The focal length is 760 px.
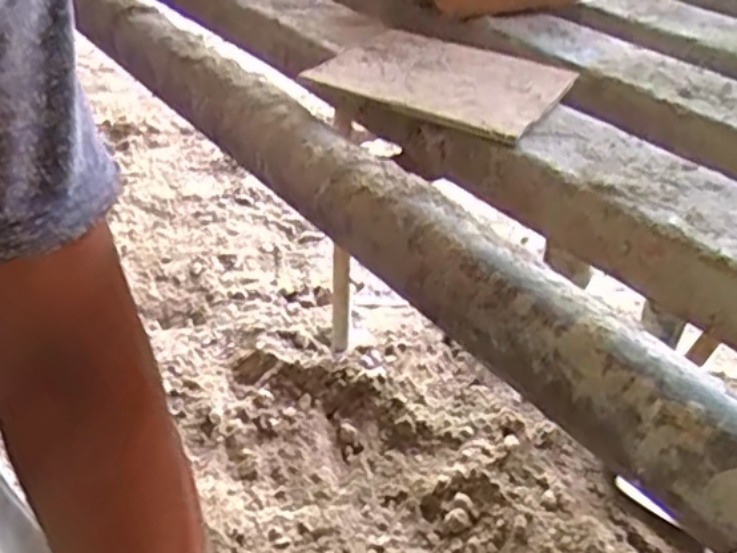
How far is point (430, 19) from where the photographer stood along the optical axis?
467 millimetres

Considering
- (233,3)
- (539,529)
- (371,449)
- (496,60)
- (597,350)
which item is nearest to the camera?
(597,350)

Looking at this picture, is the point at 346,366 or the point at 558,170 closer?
the point at 558,170

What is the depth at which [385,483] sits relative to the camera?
149.2cm

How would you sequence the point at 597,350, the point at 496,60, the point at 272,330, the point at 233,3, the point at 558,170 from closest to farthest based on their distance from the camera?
the point at 597,350
the point at 558,170
the point at 496,60
the point at 233,3
the point at 272,330

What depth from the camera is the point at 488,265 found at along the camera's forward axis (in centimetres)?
26.5

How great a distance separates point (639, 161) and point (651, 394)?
141 millimetres

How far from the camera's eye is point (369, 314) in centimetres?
179.9

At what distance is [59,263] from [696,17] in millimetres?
416

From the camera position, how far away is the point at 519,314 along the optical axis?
248 millimetres

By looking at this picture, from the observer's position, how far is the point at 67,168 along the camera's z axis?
0.305 meters

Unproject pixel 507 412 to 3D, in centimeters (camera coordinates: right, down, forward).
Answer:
(29.2, 28.6, 159.2)

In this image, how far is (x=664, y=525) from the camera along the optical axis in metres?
1.397

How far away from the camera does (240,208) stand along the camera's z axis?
220.0 cm

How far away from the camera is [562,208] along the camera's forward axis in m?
0.311

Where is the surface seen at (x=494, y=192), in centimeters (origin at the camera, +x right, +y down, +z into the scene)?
(5.6, -3.8, 33.9)

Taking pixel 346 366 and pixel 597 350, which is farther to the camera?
pixel 346 366

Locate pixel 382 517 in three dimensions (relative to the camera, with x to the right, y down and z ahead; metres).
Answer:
(0.027, 0.458, 1.439)

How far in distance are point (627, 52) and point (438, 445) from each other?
3.997ft

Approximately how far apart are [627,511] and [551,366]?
1339 millimetres

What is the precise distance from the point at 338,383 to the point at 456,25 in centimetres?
124.0

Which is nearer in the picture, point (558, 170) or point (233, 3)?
point (558, 170)

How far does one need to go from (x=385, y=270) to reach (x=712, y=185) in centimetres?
14.0
